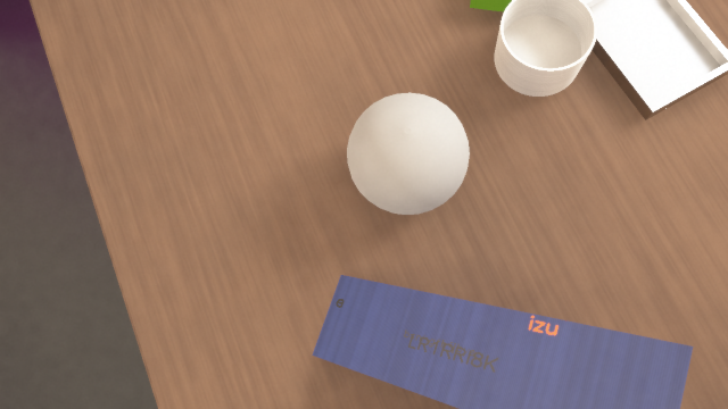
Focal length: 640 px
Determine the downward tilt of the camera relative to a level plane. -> 73°
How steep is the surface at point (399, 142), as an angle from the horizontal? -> 11°
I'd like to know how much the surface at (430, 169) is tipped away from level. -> 39°
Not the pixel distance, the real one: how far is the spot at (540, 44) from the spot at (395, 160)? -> 14.0 centimeters
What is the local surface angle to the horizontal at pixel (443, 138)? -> 34°
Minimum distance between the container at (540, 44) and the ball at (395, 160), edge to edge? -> 5.0 centimeters
